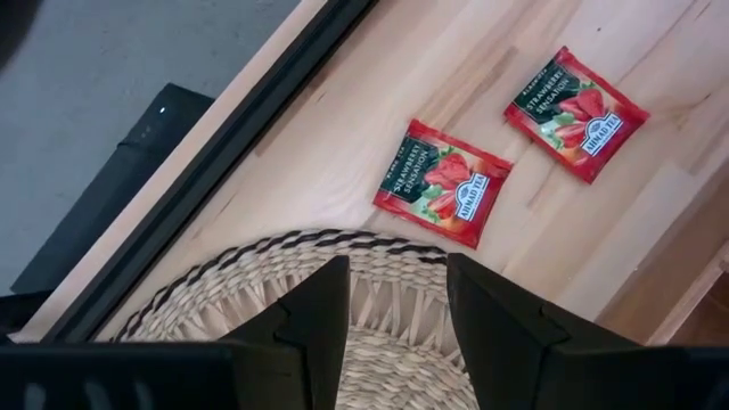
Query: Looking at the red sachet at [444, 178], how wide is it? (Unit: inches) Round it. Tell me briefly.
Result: For the red sachet at [444, 178], the width is 3 in.
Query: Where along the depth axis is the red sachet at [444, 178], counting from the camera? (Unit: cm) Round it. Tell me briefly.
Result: The depth of the red sachet at [444, 178] is 25 cm.
